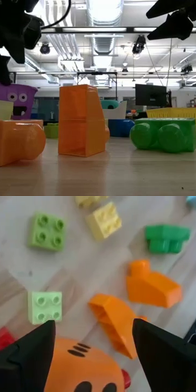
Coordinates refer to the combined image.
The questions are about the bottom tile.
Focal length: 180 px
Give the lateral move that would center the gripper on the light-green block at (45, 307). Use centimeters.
4.4 left
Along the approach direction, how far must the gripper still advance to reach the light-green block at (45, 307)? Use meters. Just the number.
0.068
